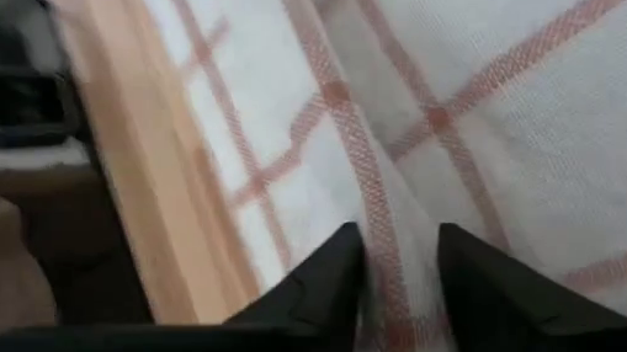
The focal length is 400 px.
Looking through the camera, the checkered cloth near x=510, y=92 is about 11.3 centimetres away.
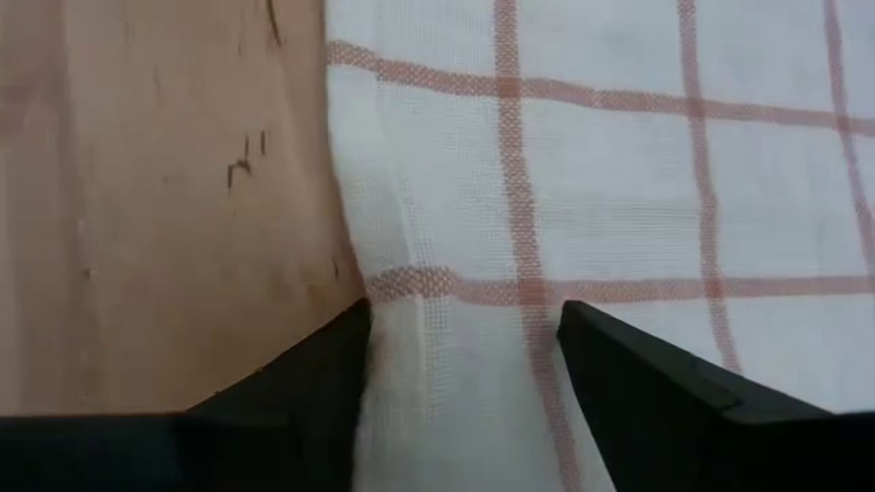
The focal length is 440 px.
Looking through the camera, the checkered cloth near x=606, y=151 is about 12.9 centimetres away.
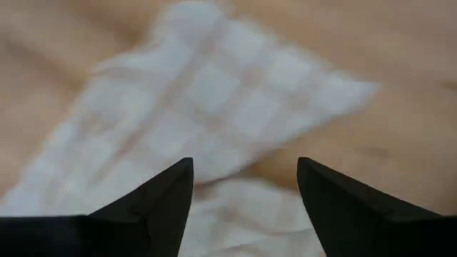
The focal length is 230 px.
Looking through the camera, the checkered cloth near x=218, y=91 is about 25.6 centimetres away.
